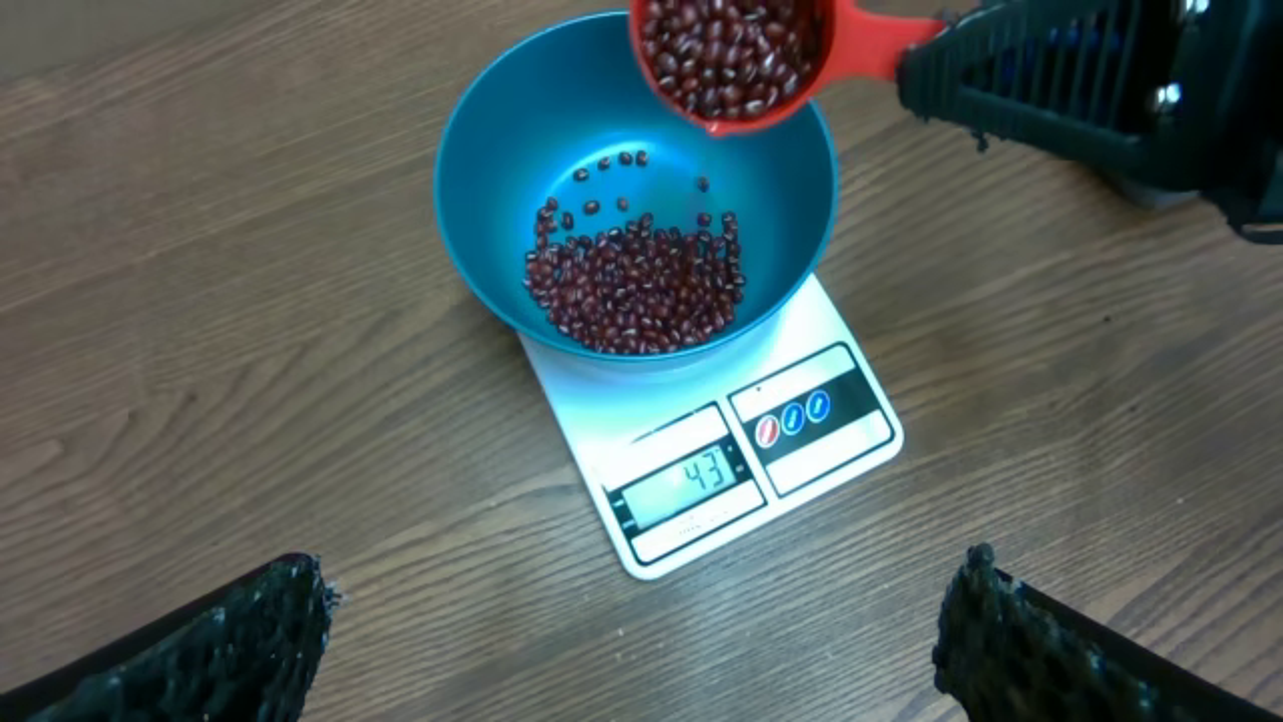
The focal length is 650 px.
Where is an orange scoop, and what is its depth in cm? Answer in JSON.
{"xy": [732, 57], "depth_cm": 19.1}
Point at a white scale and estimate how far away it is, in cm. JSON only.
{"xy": [592, 402], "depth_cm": 32.2}
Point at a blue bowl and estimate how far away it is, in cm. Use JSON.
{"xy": [482, 181], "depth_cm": 30.1}
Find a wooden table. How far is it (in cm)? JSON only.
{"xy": [241, 402], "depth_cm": 34.6}
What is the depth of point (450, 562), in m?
0.319
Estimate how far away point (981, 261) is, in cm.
37.0
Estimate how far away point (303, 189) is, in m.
0.390
